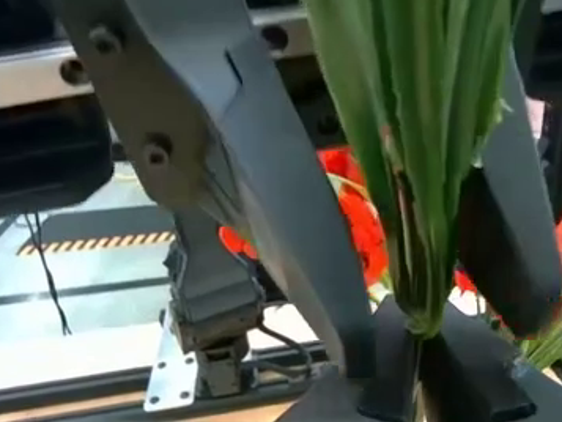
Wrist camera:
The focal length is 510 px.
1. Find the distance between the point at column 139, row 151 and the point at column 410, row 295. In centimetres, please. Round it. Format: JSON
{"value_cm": 6}
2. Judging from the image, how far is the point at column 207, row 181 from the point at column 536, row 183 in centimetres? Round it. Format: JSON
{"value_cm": 7}
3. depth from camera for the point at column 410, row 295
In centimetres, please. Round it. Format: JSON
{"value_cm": 8}
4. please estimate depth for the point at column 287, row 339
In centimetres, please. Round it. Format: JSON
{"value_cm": 59}
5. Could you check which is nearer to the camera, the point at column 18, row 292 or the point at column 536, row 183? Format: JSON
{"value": "point at column 536, row 183"}
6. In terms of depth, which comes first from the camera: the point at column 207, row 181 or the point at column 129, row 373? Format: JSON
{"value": "point at column 207, row 181"}
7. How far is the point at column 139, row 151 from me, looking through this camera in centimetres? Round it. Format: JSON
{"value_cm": 11}
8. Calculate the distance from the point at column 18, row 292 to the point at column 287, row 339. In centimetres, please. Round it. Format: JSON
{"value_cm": 236}
